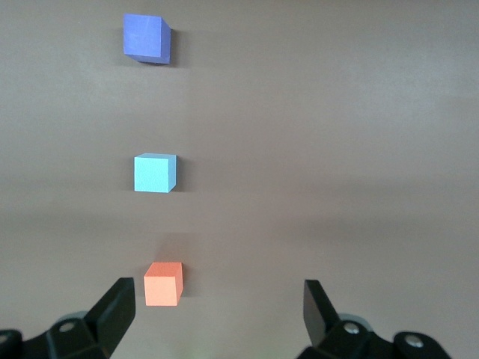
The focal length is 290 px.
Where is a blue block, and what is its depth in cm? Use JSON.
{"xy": [147, 33], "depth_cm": 45.5}
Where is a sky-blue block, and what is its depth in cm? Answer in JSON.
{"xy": [155, 170], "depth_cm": 49.8}
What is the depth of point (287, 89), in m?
0.531
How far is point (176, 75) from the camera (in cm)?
52.6
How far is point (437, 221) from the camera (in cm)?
58.5
